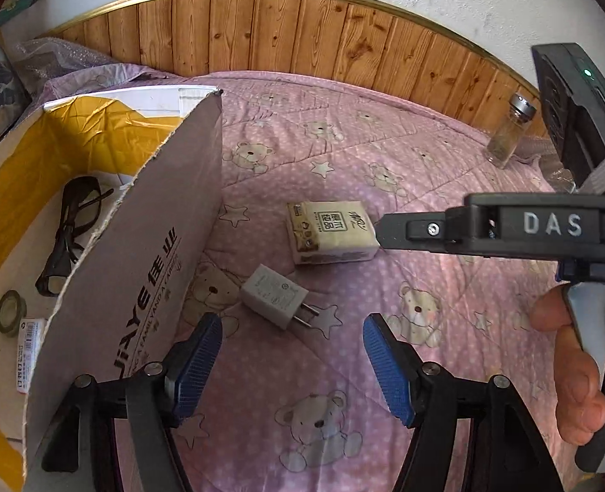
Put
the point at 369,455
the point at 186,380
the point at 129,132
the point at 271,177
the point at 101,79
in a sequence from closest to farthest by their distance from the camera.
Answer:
1. the point at 186,380
2. the point at 369,455
3. the point at 129,132
4. the point at 271,177
5. the point at 101,79

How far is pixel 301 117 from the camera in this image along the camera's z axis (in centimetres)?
38.1

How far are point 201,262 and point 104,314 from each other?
132 millimetres

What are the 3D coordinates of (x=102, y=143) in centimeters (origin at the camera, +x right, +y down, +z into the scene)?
(-20.2, -10.5, 19.2)

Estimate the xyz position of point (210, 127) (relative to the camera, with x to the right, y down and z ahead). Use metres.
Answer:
(-0.061, -0.081, 0.156)

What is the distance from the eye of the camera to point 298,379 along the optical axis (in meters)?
0.16

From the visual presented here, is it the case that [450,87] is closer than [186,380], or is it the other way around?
[186,380]

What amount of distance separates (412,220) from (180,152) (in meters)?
0.11

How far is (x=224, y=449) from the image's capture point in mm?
126

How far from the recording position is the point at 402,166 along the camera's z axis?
0.34 metres

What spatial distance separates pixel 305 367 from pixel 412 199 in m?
0.24

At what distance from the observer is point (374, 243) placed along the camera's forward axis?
0.22 metres

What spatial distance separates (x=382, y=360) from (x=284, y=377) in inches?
3.81

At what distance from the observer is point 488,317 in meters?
0.22

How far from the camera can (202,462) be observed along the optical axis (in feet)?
0.38

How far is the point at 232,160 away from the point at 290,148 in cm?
7.9

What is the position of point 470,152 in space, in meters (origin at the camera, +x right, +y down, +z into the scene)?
(0.360, -0.198, 0.447)

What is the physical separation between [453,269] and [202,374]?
0.26 metres

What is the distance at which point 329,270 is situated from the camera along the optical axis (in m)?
0.22

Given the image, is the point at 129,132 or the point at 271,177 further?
the point at 271,177

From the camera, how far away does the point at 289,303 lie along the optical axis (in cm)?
17.8

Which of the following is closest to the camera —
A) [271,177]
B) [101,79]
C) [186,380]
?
[186,380]

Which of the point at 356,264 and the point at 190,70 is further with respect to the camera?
the point at 190,70
